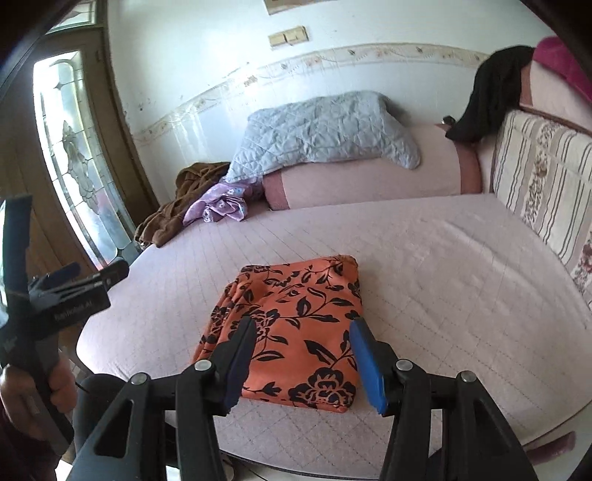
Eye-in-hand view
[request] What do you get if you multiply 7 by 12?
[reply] Multiplying 7 by 12 gives 84.
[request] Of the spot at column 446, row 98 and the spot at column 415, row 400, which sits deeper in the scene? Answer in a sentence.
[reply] The spot at column 446, row 98 is the farther one.
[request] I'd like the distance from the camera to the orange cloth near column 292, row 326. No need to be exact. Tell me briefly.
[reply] Maybe 0.28 m.
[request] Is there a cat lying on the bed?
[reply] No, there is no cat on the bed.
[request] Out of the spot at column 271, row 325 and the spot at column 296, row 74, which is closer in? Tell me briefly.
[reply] Should be the spot at column 271, row 325.
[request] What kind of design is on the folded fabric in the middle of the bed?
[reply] It has a black pattern of flowers and leafy vines.
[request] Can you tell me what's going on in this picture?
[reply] A black two-fingered gripper is positioned over a folded piece of fabric lying on a pale quilted bed, with pillows and other cloths around the back and a hand holding another device at the left.
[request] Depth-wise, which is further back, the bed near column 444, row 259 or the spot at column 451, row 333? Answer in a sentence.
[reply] The more distant is the bed near column 444, row 259.
